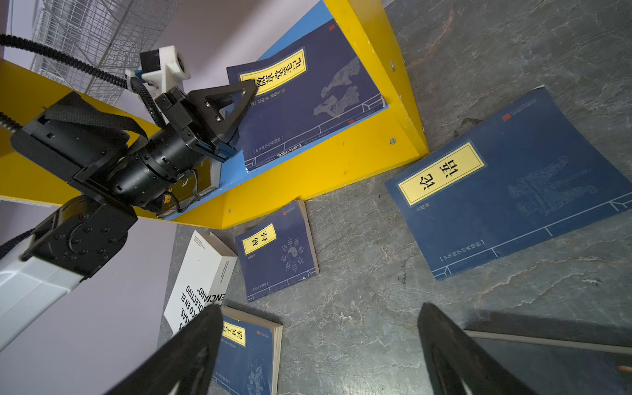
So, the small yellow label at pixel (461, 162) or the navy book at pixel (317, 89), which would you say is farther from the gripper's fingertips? The small yellow label
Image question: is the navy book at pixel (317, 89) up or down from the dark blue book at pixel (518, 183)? Up
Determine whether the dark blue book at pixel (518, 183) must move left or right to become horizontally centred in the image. Left
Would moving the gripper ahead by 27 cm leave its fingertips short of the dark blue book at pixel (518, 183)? No
